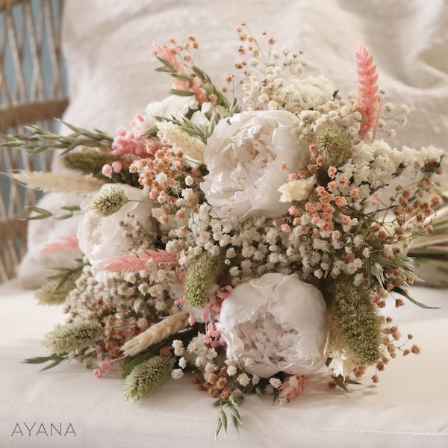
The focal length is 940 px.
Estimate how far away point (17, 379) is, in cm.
67.3
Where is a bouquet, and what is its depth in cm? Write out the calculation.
Pixel: (237, 231)
Endpoints: (40, 300), (440, 160)
Span in the image = sqrt((440 - 40)^2 + (300 - 160)^2) = 424 px
Physical span ≈ 28.5 cm
Distance = focal length * physical span / span in the image = 940 * 28.5 / 424 = 63.2 cm
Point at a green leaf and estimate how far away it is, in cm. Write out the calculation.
Pixel: (413, 300)
Endpoints: (393, 289), (437, 309)
Span in the image = sqrt((437 - 393)^2 + (309 - 289)^2) = 48 px
Physical span ≈ 3.2 cm
Distance = focal length * physical span / span in the image = 940 * 3.2 / 48 = 62.7 cm
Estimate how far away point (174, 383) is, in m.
0.66
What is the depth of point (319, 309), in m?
0.61
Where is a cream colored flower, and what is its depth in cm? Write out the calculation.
Pixel: (297, 190)
Endpoints: (280, 197), (315, 181)
Span in the image = sqrt((315 - 280)^2 + (197 - 181)^2) = 38 px
Physical span ≈ 2.4 cm
Distance = focal length * physical span / span in the image = 940 * 2.4 / 38 = 59.4 cm
